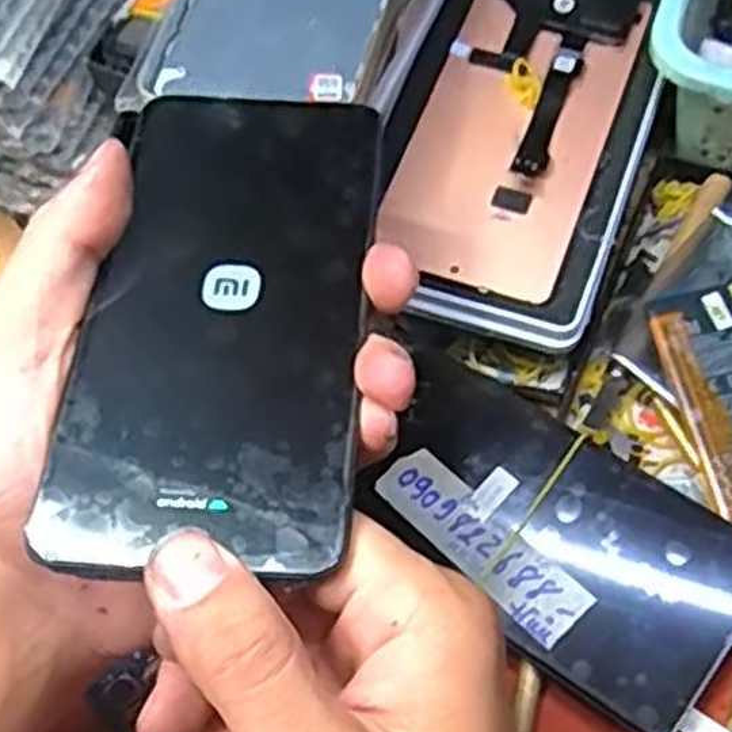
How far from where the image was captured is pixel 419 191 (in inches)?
14.60

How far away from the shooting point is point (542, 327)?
0.342 metres

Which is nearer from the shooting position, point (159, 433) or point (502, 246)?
point (159, 433)

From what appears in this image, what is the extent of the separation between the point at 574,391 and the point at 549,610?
0.092 m

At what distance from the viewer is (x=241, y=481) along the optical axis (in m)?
0.226

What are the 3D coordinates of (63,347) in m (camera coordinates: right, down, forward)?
(-0.077, -0.004, 0.246)

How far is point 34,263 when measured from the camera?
0.247 m

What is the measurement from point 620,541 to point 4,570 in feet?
0.635

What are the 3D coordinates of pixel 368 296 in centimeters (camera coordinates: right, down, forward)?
(0.1, -1.8, 25.7)

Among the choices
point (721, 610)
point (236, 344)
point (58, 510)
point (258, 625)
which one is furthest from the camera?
point (721, 610)

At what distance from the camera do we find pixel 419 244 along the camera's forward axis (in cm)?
35.9

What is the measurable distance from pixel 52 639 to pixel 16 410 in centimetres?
6.5

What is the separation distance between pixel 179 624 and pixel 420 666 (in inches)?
2.09

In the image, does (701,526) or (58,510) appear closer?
(58,510)

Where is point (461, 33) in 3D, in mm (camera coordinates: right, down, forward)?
(40, -135, 406)

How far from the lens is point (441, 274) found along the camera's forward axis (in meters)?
0.351

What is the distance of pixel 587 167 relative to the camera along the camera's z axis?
37.1 cm

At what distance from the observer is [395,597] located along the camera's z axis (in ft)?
0.693

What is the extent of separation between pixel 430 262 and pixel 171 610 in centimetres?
19.1

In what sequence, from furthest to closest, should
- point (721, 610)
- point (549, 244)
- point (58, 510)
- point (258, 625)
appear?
point (549, 244) > point (721, 610) > point (58, 510) > point (258, 625)

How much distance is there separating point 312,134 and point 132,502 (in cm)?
13.0

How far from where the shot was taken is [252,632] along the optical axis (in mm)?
193

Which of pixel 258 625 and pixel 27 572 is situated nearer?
pixel 258 625
